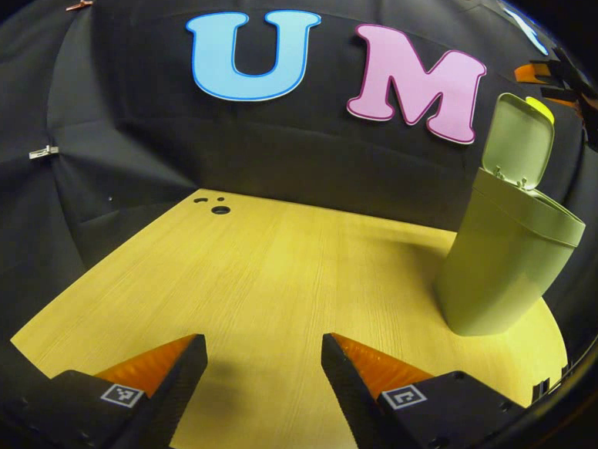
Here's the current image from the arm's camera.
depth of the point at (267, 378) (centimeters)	25.6
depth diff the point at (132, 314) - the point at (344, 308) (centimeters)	-10.6
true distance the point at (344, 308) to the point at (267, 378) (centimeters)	19.4
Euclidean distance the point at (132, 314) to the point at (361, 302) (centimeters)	39.0
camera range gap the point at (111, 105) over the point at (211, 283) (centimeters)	8.0
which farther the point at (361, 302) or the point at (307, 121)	point at (307, 121)
